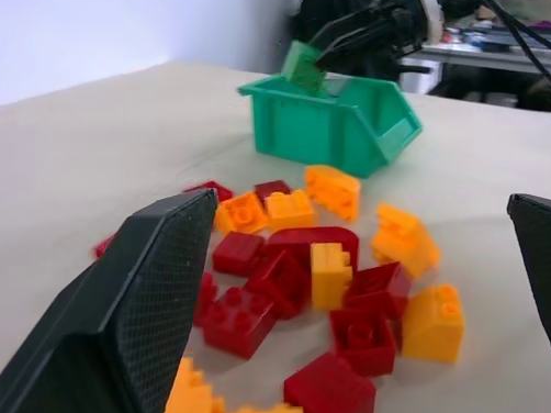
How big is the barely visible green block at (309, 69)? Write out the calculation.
Real size ≈ 3.9 cm
Edge pixels: (286, 58), (323, 77)
Apparent size = sqrt((323 - 286)^2 + (77 - 58)^2) = 42 px
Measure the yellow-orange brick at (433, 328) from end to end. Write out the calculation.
Real size ≈ 3.8 cm
Edge pixels: (433, 287), (433, 359)
Apparent size = 359 - 287 = 72 px
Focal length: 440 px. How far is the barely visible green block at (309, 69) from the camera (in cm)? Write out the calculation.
Depth = focal length * real size / apparent size = 440 * 3.9 / 42 = 40.9 cm
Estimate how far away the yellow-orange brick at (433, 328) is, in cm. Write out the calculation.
Depth = focal length * real size / apparent size = 440 * 3.8 / 72 = 23.2 cm
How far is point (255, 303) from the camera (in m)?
0.242
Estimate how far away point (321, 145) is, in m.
0.442
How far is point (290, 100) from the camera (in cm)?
42.5
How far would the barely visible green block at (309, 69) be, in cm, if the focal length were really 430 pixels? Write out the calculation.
Depth = focal length * real size / apparent size = 430 * 3.9 / 42 = 39.9 cm
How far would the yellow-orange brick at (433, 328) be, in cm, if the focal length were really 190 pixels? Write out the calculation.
Depth = focal length * real size / apparent size = 190 * 3.8 / 72 = 10.0 cm
